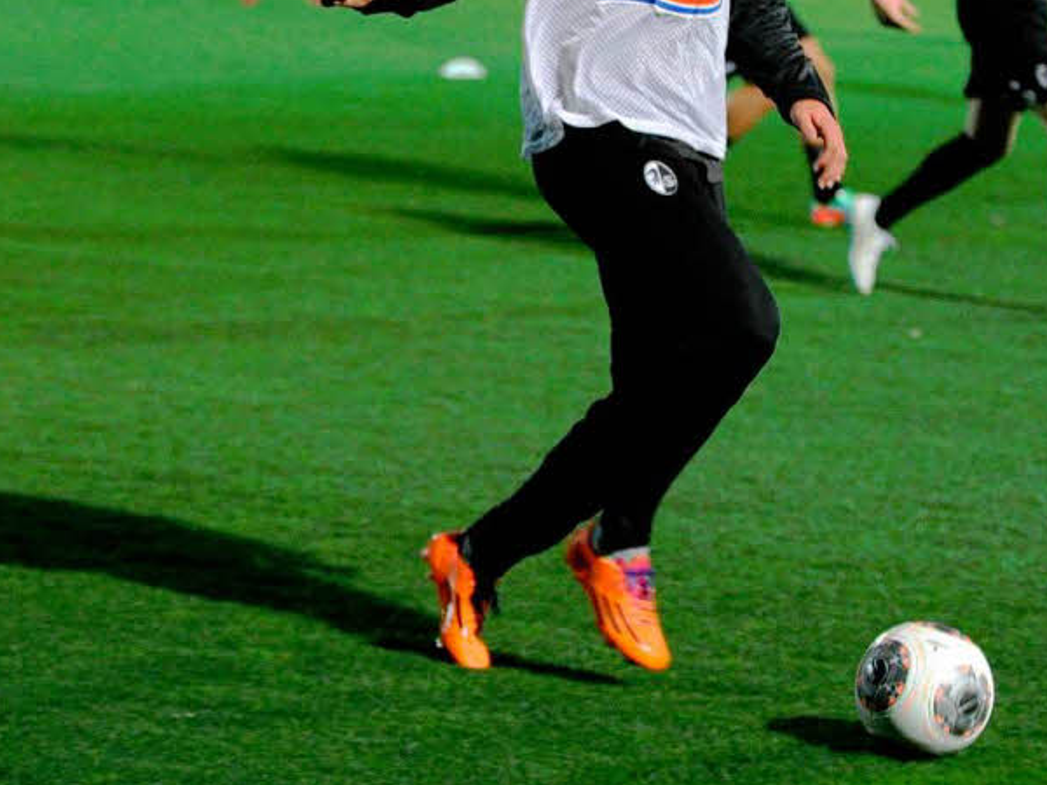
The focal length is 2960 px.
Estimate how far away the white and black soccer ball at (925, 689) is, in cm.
535.2
